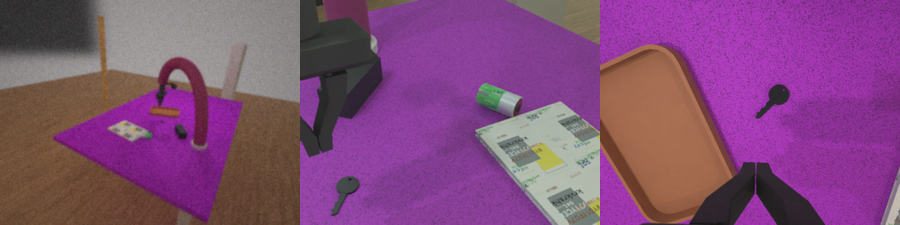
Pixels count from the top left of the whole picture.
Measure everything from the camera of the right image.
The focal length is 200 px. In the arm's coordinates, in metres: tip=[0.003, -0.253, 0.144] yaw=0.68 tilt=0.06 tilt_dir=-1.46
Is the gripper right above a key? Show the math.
Key: pixel (775, 99)
Going straight down, the gripper lands at: (757, 127)
Gap right in the image ≈ 0.022 m
Gap up in the image ≈ 0.041 m
Image right, in the arm's axes = (cos(yaw), sin(yaw)) = (cos(0.68), sin(0.68)) = (0.778, 0.629)
Image up, in the arm's axes = (-sin(yaw), cos(yaw)) = (-0.629, 0.778)
Move = gap right × image right + gap up × image up = 0.022 × (0.778, 0.629) + 0.041 × (-0.629, 0.778) = (-0.009, 0.046) m
New position = tip + move = (0.003, -0.253) + (-0.009, 0.046) = (-0.006, -0.207) m
Length of the move = √((-0.009)² + 0.046²) = 0.047 m
Lined up (within 0.02 m)? 0.047 ≥ 0.02, so no
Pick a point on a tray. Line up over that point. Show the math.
Tray: pixel (660, 134)
Going straight down, the gripper lands at: (757, 127)
Gap right in the image ≈ -0.135 m
Gap up in the image ≈ -0.014 m
Image right, in the arm's axes = (cos(yaw), sin(yaw)) = (cos(0.68), sin(0.68)) = (0.778, 0.629)
Image up, in the arm's axes = (-sin(yaw), cos(yaw)) = (-0.629, 0.778)
Move = gap right × image right + gap up × image up = -0.135 × (0.778, 0.629) + (-0.014) × (-0.629, 0.778) = (-0.096, -0.096) m
New position = tip + move = (0.003, -0.253) + (-0.096, -0.096) = (-0.093, -0.349) m
Length of the move = √((-0.096)² + (-0.096)²) = 0.136 m
Lined up before the move (within 0.02 m)? 0.136 ≥ 0.02, so no
